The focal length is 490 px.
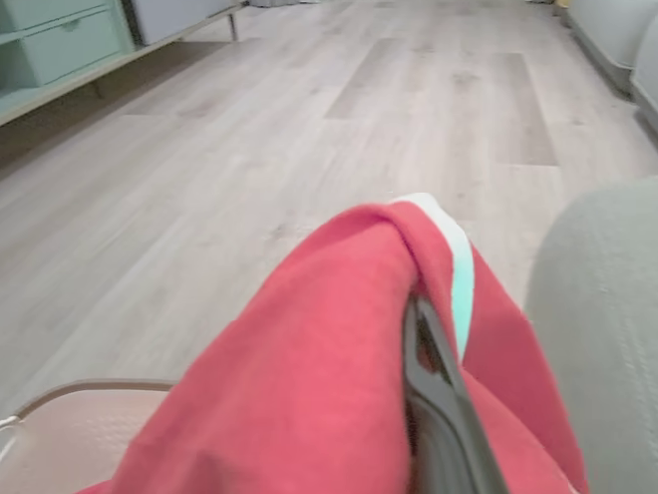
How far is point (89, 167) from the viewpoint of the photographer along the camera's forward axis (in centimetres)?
153.8

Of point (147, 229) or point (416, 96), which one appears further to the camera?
point (416, 96)

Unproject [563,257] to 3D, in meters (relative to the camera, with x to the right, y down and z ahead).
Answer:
(0.228, 0.012, 0.461)

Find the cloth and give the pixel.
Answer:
(313, 413)

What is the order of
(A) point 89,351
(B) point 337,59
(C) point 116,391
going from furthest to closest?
(B) point 337,59 > (A) point 89,351 > (C) point 116,391

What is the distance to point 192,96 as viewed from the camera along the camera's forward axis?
205.0cm

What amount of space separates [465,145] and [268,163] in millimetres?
580

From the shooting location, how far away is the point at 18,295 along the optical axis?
1048 millimetres

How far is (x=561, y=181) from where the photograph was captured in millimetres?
1211

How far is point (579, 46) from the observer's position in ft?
7.469

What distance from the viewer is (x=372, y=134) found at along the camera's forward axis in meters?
1.572

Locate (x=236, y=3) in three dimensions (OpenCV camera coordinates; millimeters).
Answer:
(-486, -1294, 2685)

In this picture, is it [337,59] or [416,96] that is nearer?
[416,96]

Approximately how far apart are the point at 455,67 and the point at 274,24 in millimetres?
1534

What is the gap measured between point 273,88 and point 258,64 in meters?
0.426

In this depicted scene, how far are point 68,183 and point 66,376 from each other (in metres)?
0.788

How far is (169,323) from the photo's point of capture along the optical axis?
3.041 ft

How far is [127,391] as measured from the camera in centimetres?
61.3
